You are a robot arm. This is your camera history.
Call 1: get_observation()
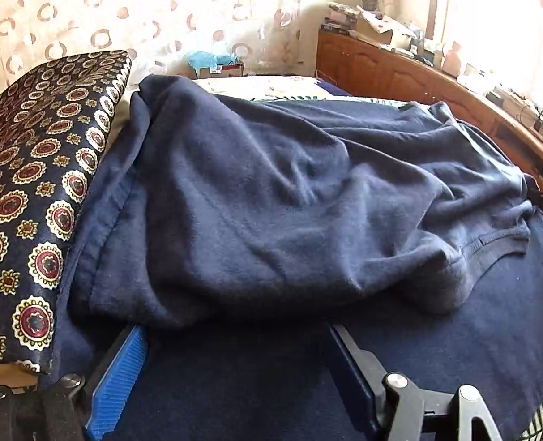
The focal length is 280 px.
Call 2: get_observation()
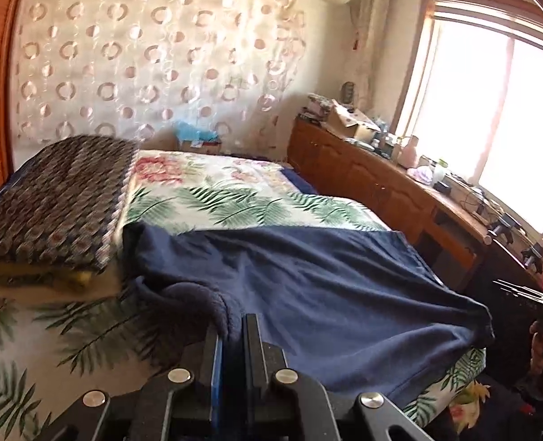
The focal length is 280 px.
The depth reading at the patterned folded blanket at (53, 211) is 209 mm.
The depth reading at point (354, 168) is 1768 mm.
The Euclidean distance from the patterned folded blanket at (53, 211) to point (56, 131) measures 1954 mm.
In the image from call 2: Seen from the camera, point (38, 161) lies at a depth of 295 mm.
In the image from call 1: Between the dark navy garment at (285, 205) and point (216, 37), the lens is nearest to the dark navy garment at (285, 205).
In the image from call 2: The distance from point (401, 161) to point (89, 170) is 1798 mm.
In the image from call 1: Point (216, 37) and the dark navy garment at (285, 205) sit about 1901 mm from each other.
